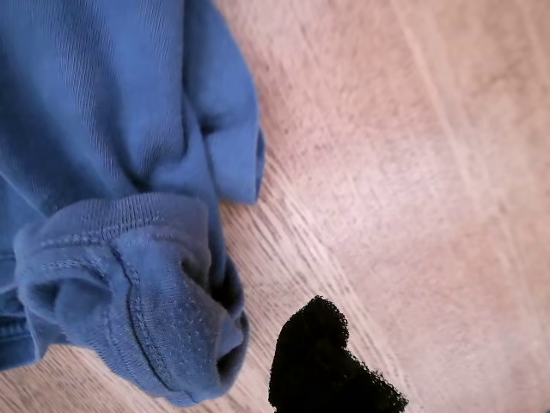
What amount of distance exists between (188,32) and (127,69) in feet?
0.086

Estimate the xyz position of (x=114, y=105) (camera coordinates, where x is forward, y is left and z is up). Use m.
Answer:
(0.106, 0.058, 0.035)

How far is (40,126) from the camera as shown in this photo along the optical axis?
106mm

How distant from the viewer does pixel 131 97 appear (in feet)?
0.348

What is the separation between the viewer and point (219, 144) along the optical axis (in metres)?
0.123

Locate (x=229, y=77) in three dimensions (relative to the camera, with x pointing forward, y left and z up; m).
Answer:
(0.117, 0.018, 0.050)

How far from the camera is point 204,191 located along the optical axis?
123 millimetres

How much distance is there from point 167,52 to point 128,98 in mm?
22

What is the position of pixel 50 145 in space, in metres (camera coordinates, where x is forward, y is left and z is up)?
(0.108, 0.082, 0.021)

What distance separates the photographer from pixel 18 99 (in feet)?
0.348

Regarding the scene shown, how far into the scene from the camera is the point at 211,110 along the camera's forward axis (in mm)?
120

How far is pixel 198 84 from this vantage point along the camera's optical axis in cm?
11.5

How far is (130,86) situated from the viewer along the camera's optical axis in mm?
105

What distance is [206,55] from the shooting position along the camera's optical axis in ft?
0.372
